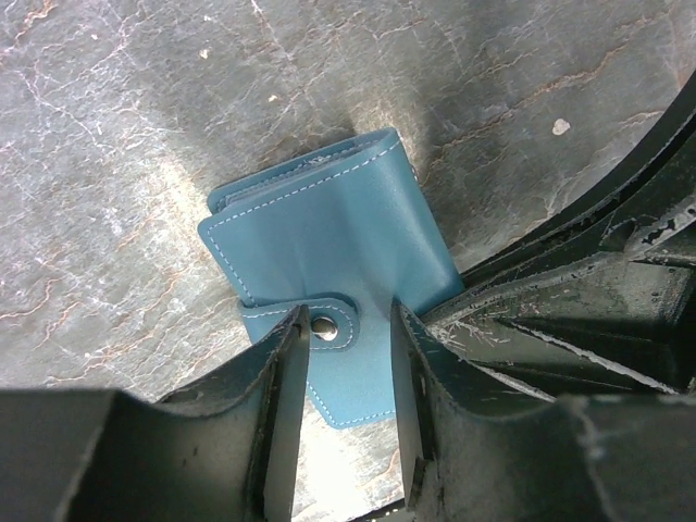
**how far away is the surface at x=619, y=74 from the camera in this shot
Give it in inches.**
approximately 6.5 in

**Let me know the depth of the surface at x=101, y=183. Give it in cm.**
approximately 15.0 cm

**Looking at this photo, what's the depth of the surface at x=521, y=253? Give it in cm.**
approximately 12.9 cm

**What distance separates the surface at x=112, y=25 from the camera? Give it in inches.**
approximately 5.3 in

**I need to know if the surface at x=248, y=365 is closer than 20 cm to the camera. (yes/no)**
yes

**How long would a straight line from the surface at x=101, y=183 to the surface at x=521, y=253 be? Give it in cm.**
approximately 14.4 cm

